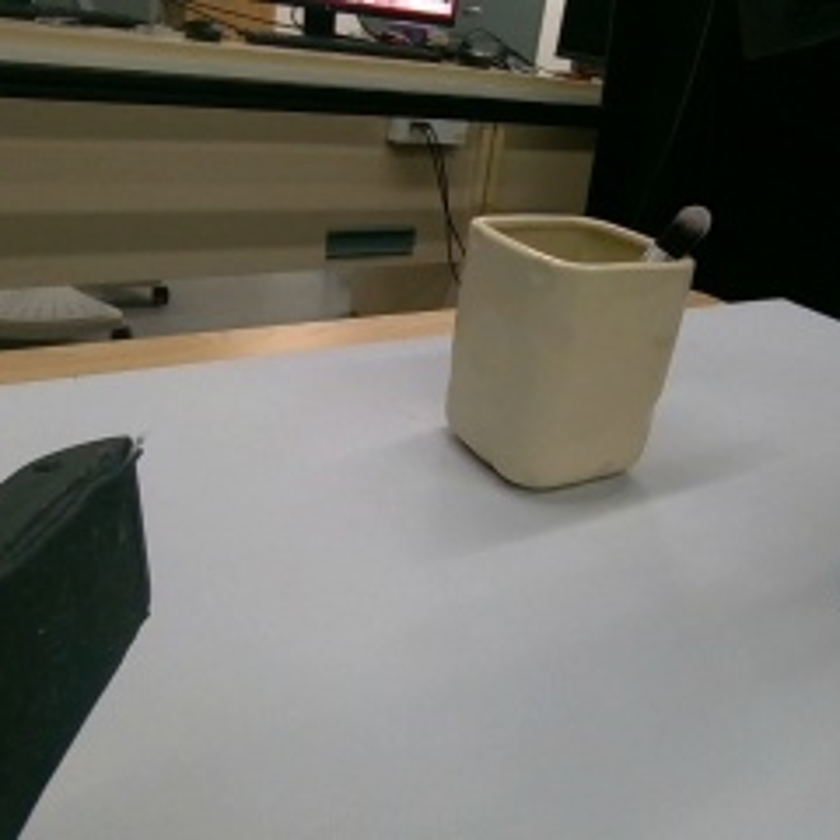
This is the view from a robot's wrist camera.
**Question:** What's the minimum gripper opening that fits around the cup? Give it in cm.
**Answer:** 9.5 cm.

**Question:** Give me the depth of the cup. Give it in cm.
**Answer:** 30.0 cm.

